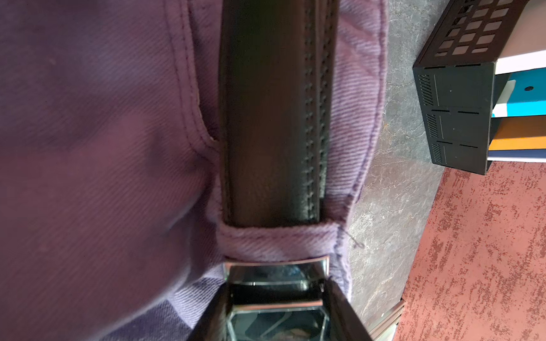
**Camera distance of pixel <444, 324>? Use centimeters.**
roughly 54.6 centimeters

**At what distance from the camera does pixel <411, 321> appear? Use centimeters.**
roughly 60.5 centimeters

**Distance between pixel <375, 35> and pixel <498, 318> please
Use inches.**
roughly 28.2 inches

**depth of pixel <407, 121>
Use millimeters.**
roughly 339 millimeters

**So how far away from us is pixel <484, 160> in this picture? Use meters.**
roughly 0.361 meters

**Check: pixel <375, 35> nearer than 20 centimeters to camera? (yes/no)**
yes

